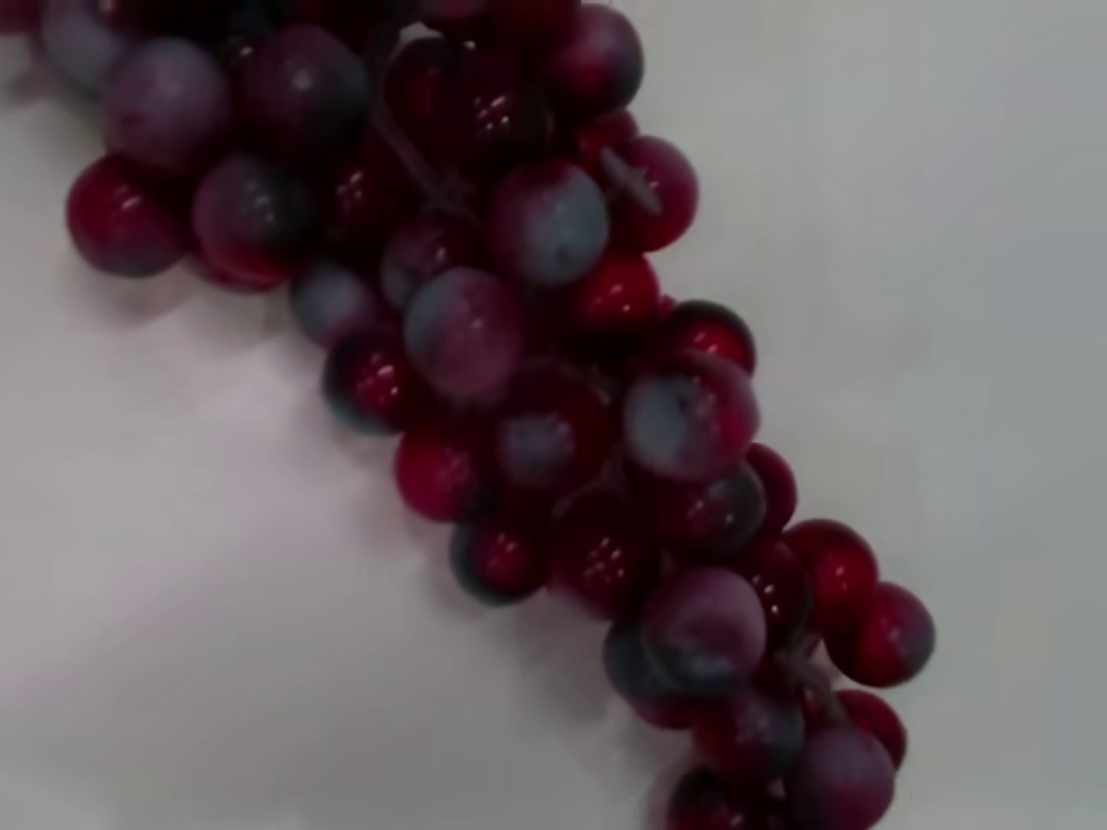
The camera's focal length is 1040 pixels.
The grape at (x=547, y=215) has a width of 1.7 cm.
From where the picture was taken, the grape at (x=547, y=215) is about 14.5 cm away.
